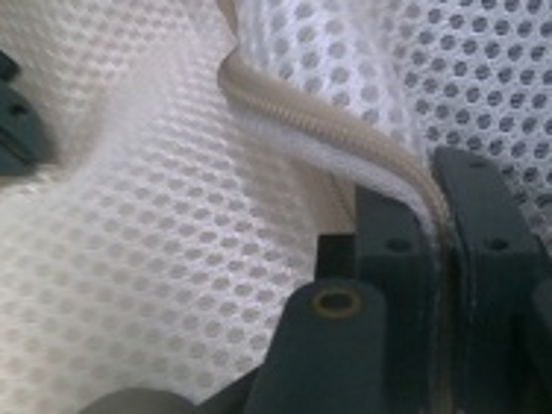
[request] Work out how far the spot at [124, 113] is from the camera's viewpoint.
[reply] 0.156 metres
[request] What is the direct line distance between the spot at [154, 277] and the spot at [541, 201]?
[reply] 0.068 metres
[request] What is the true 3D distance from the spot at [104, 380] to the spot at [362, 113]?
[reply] 0.060 metres
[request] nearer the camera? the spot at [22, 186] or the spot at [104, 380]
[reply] The spot at [104, 380]
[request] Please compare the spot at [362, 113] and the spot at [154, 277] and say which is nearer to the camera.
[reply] The spot at [362, 113]
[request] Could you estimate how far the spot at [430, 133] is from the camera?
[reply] 0.115 metres
